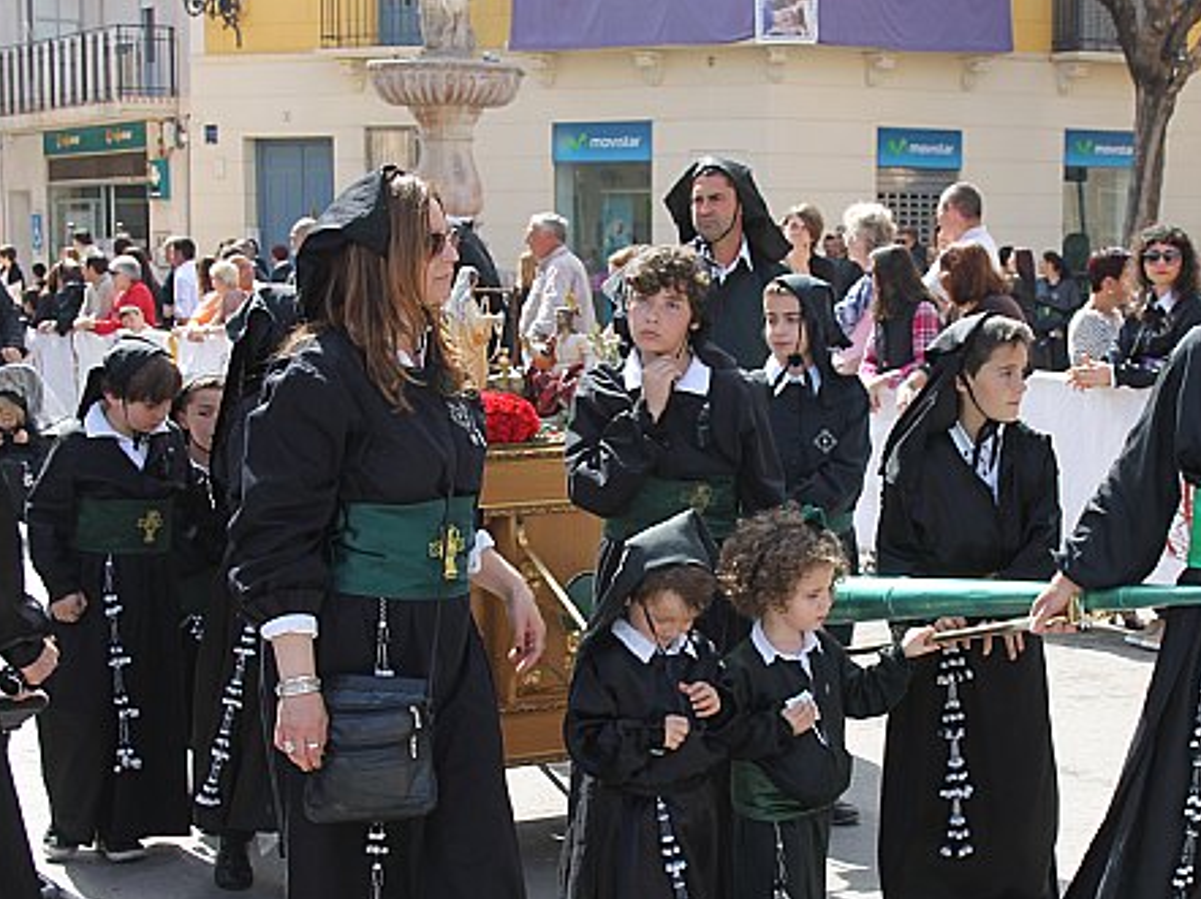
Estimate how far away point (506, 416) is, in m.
6.855
